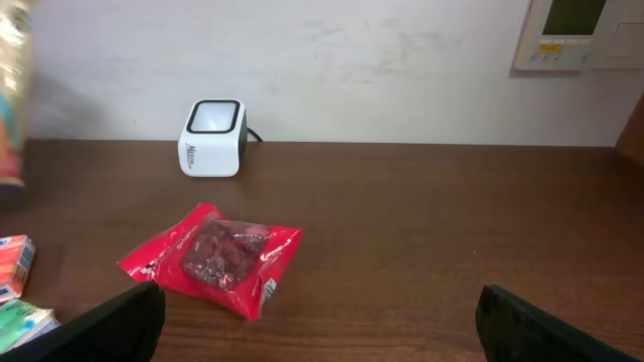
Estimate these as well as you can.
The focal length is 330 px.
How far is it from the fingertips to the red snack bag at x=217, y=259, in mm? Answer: 217 millimetres
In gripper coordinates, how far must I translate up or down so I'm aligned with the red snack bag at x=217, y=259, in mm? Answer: down: 114 millimetres
